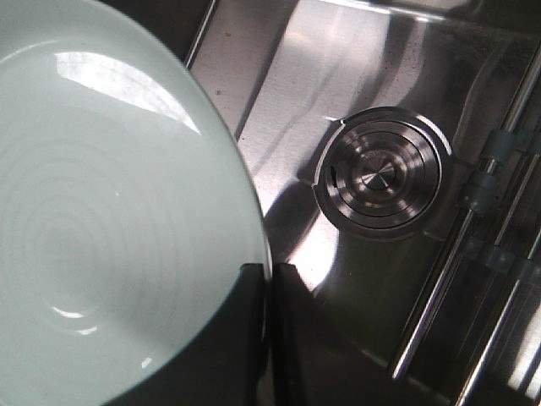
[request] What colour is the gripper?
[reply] The gripper is black.
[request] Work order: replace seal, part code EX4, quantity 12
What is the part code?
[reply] The part code is EX4.
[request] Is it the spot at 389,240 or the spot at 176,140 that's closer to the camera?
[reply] the spot at 176,140
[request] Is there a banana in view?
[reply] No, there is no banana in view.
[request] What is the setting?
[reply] A metal sink.
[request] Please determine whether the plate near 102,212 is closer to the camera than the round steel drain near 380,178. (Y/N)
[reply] Y
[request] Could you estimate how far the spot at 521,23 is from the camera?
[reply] around 367 mm
